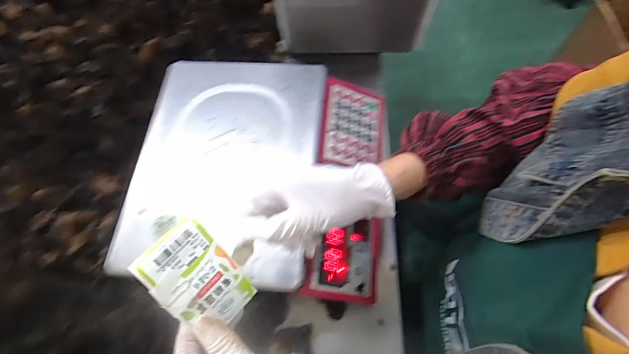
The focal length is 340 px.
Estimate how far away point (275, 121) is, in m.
0.396
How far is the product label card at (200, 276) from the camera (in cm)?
24.9
